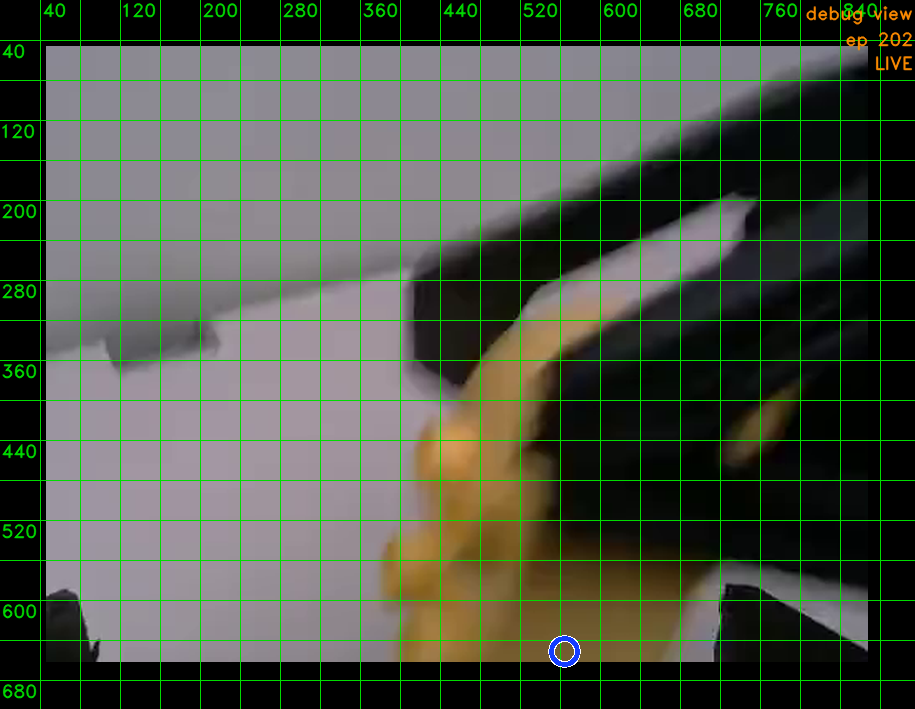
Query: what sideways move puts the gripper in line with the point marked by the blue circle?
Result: right 0.016 metres
